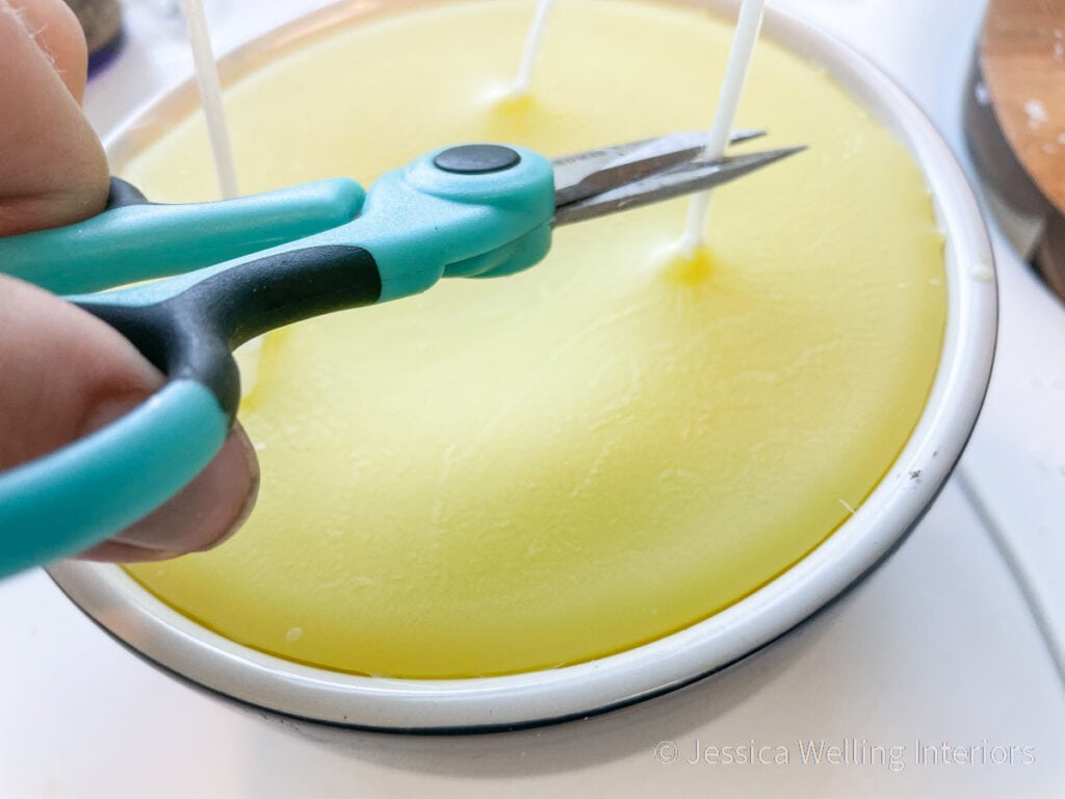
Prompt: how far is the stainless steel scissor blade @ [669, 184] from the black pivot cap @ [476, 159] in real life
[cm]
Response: About 3.1 centimetres.

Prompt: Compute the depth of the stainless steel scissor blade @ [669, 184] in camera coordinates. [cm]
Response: Roughly 21.0 centimetres.

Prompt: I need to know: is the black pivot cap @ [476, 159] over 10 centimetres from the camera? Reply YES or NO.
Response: YES

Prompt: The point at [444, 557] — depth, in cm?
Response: Looks like 19.7 centimetres.

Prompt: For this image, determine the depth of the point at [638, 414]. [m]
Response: It's about 0.210 metres away.

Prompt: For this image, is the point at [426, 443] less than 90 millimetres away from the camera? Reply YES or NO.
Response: NO

